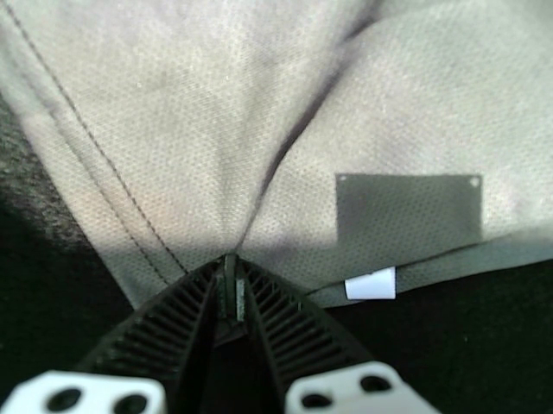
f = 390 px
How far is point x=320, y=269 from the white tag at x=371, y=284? 1.8 centimeters.
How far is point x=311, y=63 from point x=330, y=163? 3.3 centimeters.
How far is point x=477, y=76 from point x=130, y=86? 11.1 centimeters.
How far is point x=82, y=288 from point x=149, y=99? 7.2 centimeters.
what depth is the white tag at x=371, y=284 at 13.1 centimeters.
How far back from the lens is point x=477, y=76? 12.8 centimeters.
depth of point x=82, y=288 14.2 centimeters.
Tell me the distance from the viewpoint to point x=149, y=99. 12.5 centimeters.
